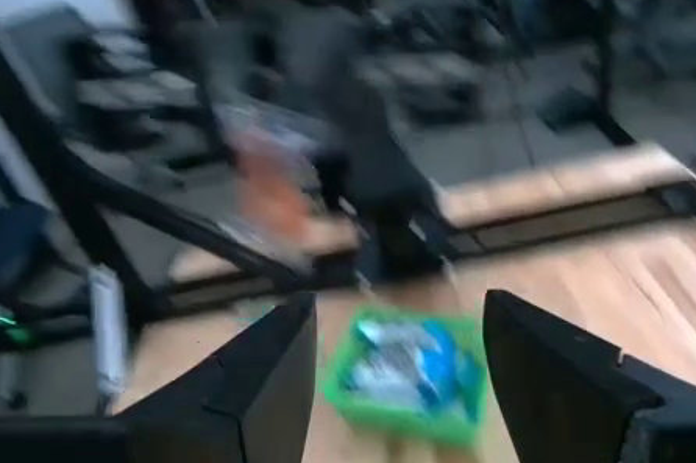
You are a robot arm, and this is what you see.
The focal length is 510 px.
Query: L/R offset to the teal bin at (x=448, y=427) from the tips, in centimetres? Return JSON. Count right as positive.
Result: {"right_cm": 6.4}
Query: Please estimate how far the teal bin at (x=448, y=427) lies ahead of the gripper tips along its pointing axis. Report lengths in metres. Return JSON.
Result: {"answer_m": 0.243}
